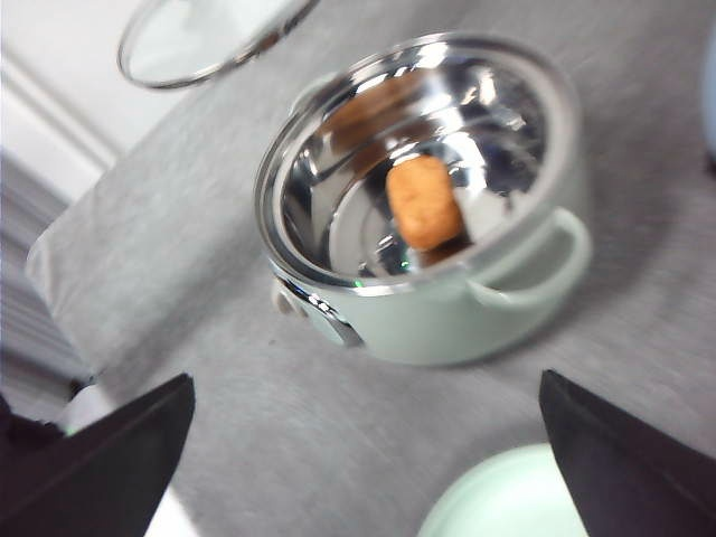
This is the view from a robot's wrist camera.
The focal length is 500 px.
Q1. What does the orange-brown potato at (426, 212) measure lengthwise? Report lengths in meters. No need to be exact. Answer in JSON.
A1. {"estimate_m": 0.07}

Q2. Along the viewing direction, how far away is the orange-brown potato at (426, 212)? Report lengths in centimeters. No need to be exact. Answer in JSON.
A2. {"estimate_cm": 37}

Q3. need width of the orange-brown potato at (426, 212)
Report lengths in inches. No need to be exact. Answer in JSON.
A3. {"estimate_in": 2}

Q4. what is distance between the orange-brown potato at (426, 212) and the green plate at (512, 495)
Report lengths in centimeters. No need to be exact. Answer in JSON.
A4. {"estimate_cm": 20}

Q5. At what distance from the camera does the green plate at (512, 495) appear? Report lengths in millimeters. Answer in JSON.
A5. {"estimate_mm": 326}

